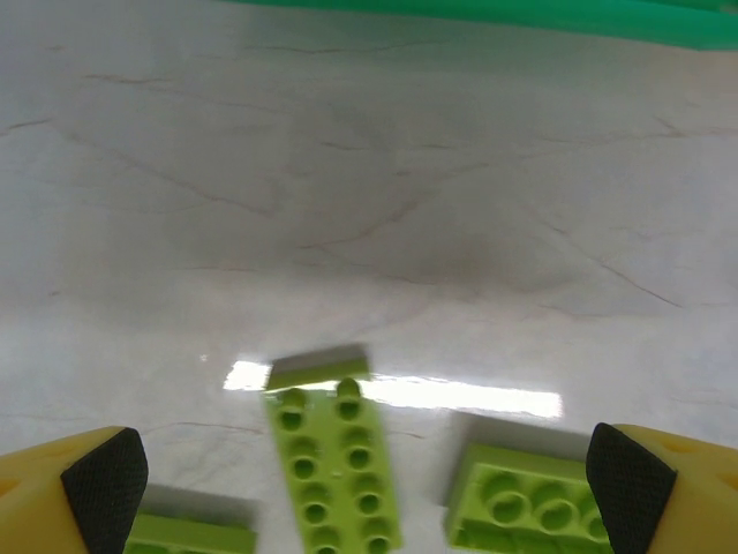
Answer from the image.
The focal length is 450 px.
Explaining to a person looking back at the camera: is the lime green lego at column 326, row 429 on their right or left relative to the lime green brick at column 155, row 536?
Left.

From the camera's view, to catch the lime green brick at column 155, row 536 before it topples sideways into the lime green lego at column 326, row 429, put the support on its left or right side?
Right.

If you faced the camera, which of your ears, right or left, would be nearer to the green container at column 690, row 23?
Left.

If this image were split down the middle into two tiles, which tile would hold the part of the green container at column 690, row 23, left or right?
Right.

